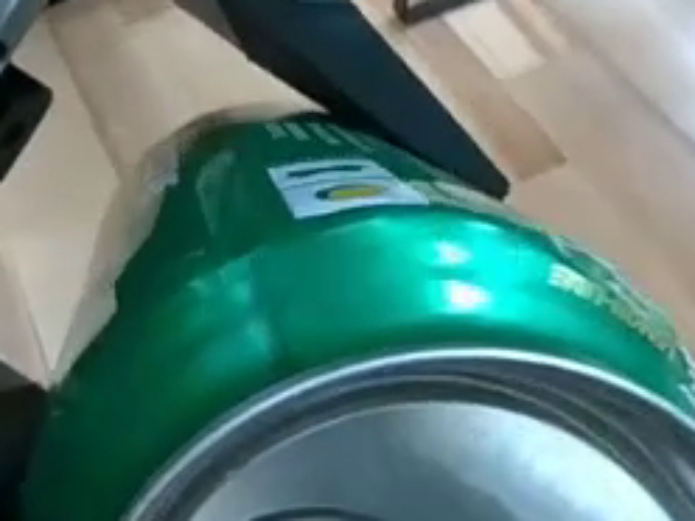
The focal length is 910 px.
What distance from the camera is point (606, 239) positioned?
0.356 meters

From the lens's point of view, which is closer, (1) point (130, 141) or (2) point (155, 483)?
(2) point (155, 483)

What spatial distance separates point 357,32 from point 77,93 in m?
0.308

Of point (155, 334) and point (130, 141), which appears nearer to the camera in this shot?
point (155, 334)

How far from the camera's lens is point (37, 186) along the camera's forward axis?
378 millimetres

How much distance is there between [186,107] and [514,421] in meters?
0.355

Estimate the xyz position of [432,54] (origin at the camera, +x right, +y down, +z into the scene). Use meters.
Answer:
(0.037, -0.092, 0.417)

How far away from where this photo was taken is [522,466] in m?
0.066

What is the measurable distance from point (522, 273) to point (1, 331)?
30.1 cm

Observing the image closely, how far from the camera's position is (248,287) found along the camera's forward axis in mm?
71

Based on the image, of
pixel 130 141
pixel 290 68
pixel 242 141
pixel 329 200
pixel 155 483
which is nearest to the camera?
pixel 155 483

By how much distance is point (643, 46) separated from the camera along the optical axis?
1.365 feet

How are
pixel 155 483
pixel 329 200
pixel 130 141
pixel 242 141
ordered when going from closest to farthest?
pixel 155 483 → pixel 329 200 → pixel 242 141 → pixel 130 141

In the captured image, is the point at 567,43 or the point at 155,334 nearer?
the point at 155,334

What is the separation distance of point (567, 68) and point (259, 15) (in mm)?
306

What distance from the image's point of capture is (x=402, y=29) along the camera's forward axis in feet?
1.401

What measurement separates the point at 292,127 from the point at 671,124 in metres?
0.306

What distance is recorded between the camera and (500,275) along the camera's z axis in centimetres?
7.3

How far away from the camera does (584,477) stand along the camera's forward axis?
0.067 m

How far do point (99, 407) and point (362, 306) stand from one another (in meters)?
0.023

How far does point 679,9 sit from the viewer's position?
1.411 ft

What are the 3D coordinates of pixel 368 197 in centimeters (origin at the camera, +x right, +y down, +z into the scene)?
(0.2, -0.6, 8.4)

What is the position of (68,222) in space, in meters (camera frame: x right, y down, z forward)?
(-0.114, -0.015, 0.366)
